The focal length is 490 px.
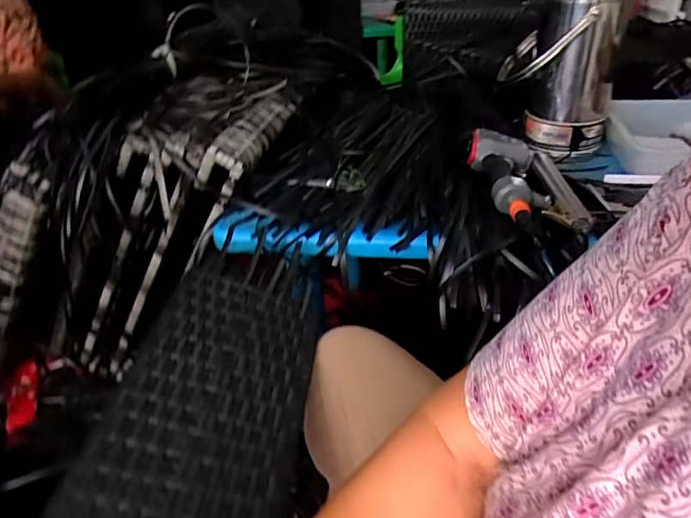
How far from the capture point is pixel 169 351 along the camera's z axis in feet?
1.731

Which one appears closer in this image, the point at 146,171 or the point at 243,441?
the point at 243,441

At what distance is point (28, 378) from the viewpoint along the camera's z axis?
1191 millimetres

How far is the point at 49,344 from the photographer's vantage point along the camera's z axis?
48.48 inches

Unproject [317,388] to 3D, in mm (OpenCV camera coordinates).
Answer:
(-33, 158, 602)

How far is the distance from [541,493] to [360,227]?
0.530m

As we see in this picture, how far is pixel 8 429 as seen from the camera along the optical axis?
1084mm

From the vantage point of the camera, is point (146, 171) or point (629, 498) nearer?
point (629, 498)

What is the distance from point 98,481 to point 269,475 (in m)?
0.150

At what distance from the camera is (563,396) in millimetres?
245

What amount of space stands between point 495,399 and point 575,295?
0.082 metres

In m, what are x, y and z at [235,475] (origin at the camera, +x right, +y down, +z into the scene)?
(-0.101, 0.200, 0.462)

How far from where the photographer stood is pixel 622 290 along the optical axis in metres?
0.218

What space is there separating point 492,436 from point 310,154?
2.357 feet

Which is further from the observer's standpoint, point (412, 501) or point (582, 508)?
point (412, 501)

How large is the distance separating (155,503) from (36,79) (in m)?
1.506

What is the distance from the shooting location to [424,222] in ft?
2.404

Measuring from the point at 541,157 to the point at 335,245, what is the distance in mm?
400

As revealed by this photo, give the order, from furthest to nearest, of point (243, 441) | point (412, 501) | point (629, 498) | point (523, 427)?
point (243, 441) → point (412, 501) → point (523, 427) → point (629, 498)

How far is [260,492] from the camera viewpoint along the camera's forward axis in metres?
0.470

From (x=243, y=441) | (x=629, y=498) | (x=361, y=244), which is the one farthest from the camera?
(x=361, y=244)

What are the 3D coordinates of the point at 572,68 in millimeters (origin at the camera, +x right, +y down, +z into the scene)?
(419, -352, 868)

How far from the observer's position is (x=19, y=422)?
1.098 meters
